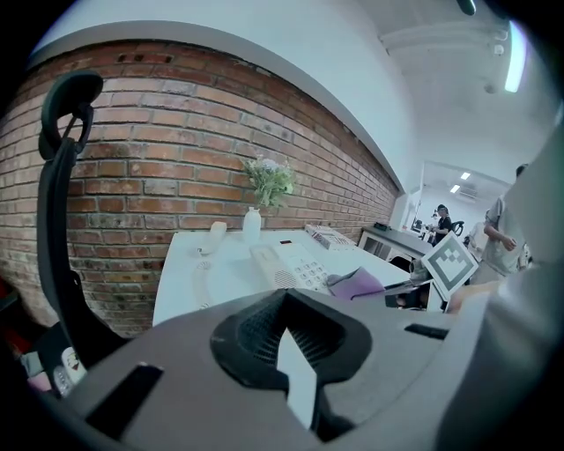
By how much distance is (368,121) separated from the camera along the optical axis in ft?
2.02

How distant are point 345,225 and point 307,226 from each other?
19.36 inches

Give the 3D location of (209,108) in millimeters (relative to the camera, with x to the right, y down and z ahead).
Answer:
(-254, -401, 337)

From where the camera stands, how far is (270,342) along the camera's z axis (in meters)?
0.07

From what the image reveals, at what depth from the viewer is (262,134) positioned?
474mm

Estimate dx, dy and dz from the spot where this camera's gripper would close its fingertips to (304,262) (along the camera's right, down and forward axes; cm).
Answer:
(4.5, 3.8, 20.6)

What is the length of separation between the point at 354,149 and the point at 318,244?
0.77 m

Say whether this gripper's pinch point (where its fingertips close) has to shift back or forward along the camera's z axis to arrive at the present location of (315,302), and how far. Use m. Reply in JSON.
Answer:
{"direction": "back", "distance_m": 0.032}

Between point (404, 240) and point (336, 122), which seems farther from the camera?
point (404, 240)

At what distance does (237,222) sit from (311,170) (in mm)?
463

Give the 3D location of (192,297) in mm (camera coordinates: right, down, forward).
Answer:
(-167, 135, 201)

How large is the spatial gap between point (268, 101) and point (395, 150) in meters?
1.31

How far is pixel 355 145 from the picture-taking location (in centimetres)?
82.5

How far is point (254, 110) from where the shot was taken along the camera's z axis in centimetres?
42.0

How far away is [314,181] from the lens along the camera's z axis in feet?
2.33

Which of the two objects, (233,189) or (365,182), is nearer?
(233,189)

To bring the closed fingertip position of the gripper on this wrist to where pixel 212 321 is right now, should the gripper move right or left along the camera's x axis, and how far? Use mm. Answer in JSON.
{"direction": "left", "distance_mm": 43}

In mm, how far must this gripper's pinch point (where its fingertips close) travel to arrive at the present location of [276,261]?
182

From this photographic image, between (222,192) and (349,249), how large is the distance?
0.61 metres

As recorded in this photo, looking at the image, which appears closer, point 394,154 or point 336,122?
point 336,122

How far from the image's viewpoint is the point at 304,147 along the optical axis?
1.977ft

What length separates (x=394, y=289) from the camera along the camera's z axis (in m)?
0.15

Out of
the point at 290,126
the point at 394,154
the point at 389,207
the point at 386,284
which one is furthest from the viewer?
the point at 389,207

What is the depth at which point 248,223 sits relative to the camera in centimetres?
44.2

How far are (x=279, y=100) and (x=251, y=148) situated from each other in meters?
0.26

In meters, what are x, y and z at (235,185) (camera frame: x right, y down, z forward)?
(-0.183, -0.153, 0.490)

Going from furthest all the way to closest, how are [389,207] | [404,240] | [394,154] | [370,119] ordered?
[389,207], [404,240], [394,154], [370,119]
